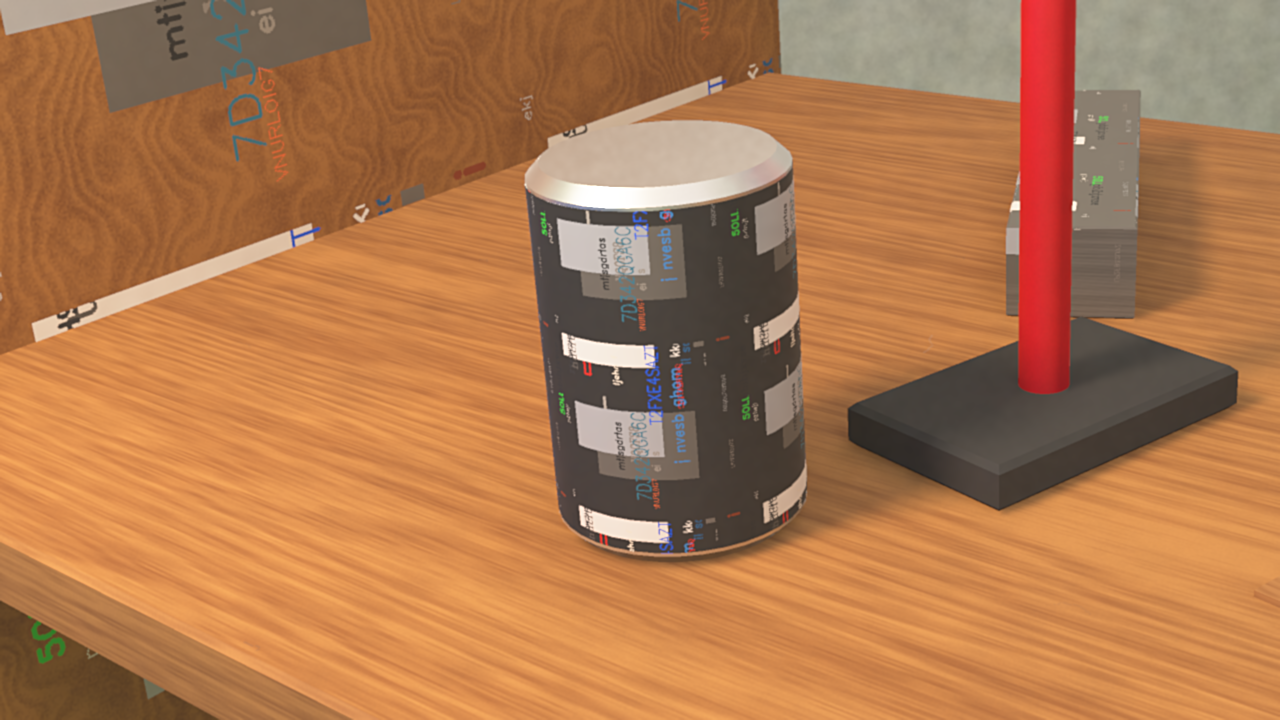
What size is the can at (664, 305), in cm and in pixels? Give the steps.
True size ~ 12.5 cm
Edges: (656, 122), (677, 561)
Size in the image = sqrt((677 - 656)**2 + (561 - 122)**2) = 440 px
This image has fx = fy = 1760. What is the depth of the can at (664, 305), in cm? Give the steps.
Depth = focal length * true size / size in the image = 1760 * 12.5 / 440 = 50.0 cm
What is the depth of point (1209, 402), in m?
0.55
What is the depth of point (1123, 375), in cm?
55.6
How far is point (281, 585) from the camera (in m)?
0.50
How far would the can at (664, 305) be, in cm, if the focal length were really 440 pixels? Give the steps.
Depth = focal length * true size / size in the image = 440 * 12.5 / 440 = 12.5 cm
